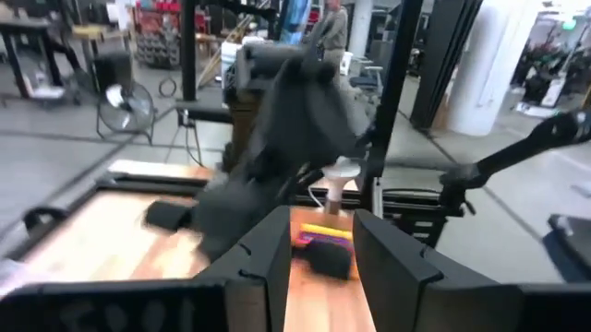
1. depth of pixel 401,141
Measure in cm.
369.1
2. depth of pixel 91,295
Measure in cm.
3.5
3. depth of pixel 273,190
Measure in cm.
25.9
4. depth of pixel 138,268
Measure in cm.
57.5
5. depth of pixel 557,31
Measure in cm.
437.1
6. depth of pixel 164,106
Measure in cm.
401.4
